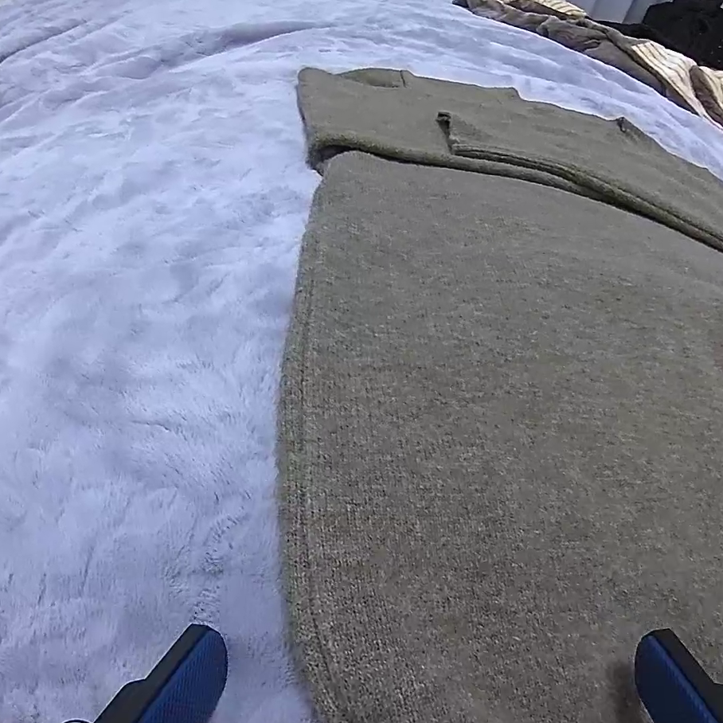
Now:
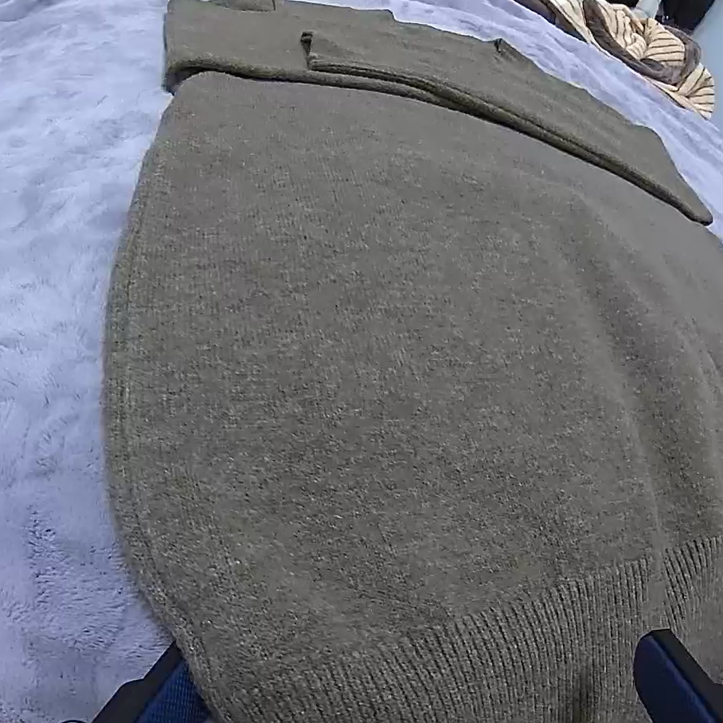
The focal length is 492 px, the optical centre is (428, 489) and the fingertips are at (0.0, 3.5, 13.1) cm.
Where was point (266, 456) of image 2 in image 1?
[449, 575]
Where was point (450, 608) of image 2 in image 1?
out of view
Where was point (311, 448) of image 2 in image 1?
[494, 569]
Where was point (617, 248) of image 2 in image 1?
out of view
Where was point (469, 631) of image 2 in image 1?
out of view
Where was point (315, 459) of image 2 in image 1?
[497, 580]
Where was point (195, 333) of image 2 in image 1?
[377, 441]
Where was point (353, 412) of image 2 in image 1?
[534, 534]
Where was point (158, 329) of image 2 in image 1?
[337, 433]
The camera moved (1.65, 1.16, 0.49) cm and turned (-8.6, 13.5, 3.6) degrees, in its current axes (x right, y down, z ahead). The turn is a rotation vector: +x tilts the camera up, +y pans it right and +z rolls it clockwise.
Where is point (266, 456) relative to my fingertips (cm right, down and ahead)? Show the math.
Same point in image 1: (449, 575)
Lens distortion: too large to triangulate
Estimated depth ≈ 11.3 cm
Right of the camera ≈ -3.9 cm
Down from the camera ≈ -0.8 cm
Offset = (right, down, depth) - fingertips = (-3.9, -0.8, 11.3) - (0.0, 3.5, 13.1) = (-3.9, -4.3, -1.8) cm
Is that point where the fingertips would close? no
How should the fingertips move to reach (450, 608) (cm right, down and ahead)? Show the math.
Same point in image 1: out of view, so can't triangulate
Estimated depth ≈ 11.4 cm
Right of the camera = (x - centre x) · depth / focal length = (450 - 428) · 11.4 / 492 = 0.5 cm
Down from the camera = (y - centre y) · depth / focal length = (608 - 489) · 11.4 / 492 = 2.8 cm
Offset = (right, down, depth) - fingertips = (0.5, 2.8, 11.4) - (0.0, 3.5, 13.1) = (0.5, -0.7, -1.7) cm
Is that point where the fingertips would close? maybe
